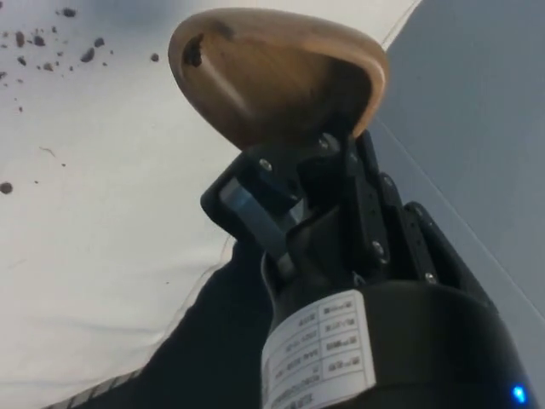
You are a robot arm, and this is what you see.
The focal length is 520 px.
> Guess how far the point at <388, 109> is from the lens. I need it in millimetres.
1186 millimetres
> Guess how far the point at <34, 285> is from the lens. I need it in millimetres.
450 millimetres
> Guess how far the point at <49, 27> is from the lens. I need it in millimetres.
245 millimetres
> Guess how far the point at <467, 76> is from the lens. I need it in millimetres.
1037 millimetres
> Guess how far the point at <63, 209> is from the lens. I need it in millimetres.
378 millimetres
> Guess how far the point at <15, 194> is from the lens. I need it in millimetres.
334 millimetres
